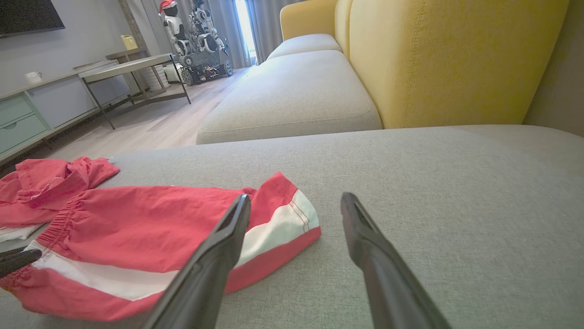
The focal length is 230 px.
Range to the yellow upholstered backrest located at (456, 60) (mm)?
About 448 mm

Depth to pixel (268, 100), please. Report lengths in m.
About 0.721 m

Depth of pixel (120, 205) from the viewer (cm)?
About 25.3 cm

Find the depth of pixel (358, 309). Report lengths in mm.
About 182 mm

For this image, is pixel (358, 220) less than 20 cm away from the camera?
Yes

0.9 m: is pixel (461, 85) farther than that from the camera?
No

